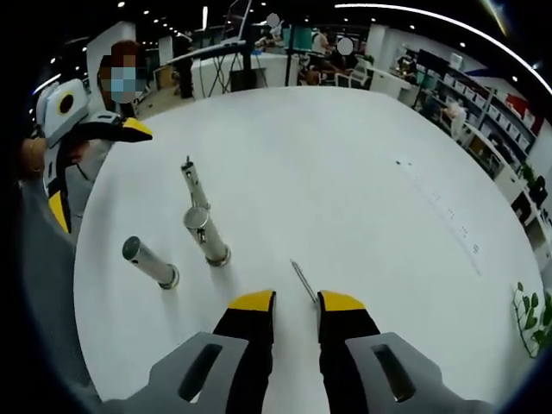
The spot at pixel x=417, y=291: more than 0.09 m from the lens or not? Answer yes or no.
Yes.
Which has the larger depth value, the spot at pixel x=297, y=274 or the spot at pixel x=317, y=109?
The spot at pixel x=317, y=109.
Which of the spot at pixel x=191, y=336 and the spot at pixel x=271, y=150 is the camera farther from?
The spot at pixel x=271, y=150.
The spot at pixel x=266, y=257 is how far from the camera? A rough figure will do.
Around 0.17 m.
